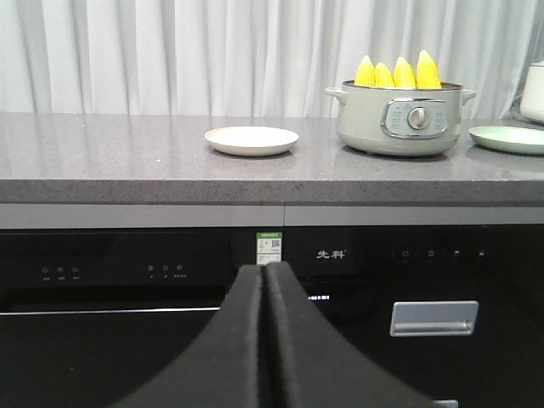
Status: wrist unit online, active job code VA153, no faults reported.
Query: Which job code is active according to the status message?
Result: VA153
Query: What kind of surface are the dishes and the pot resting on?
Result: A grey speckled countertop
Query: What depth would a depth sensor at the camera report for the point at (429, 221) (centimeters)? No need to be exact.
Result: Relative to the camera, the point at (429, 221) sits at a depth of 73 centimetres.
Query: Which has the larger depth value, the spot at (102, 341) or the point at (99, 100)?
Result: Out of the spot at (102, 341) and the point at (99, 100), the one further from the camera is the point at (99, 100).
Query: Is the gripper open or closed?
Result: I can't tell, because the gripper's jaws can't be clearly made out in this photo.
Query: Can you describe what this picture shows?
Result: A grey counter holds a pale round dish, a light pot-like appliance with a dial and yellow corn-like pieces sticking out of the top, and a light green dish, above glossy black built-in fronts.
